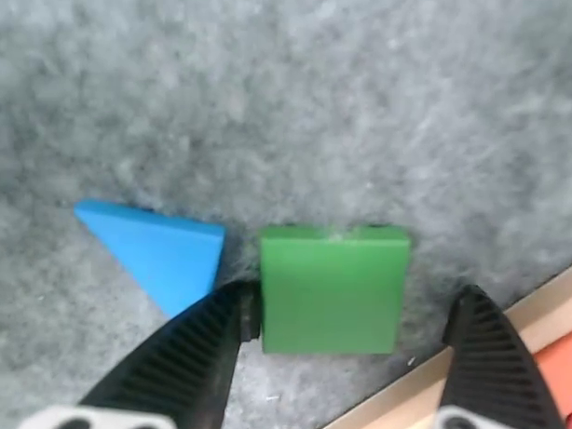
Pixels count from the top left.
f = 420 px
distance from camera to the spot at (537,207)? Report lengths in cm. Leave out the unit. 10
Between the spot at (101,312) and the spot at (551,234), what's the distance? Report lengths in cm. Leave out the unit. 12
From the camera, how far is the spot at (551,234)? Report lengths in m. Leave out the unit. 0.11
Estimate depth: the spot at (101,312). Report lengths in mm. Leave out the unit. 120
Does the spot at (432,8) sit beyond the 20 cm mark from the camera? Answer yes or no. no
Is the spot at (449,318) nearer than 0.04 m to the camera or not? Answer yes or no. no
